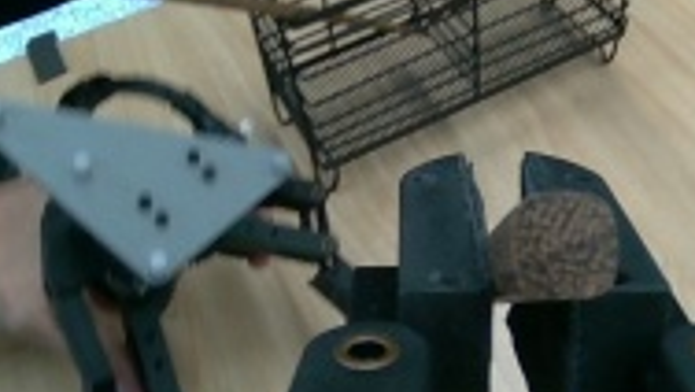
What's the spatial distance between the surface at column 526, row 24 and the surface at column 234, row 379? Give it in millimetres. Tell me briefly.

About 290 mm, straight-line.

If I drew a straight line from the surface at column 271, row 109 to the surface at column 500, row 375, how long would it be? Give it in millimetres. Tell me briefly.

roughly 226 mm

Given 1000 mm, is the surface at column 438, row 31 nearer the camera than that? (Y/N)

Y

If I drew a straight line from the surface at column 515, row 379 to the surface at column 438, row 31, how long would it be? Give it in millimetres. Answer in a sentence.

My estimate is 246 mm.

